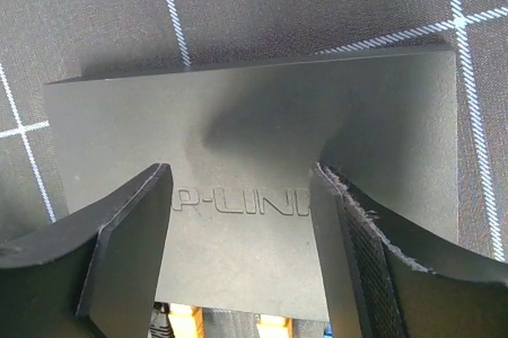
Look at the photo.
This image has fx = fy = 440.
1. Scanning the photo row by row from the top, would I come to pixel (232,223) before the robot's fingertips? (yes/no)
no
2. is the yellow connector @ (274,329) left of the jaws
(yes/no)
no
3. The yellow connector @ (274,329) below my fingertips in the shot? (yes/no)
yes
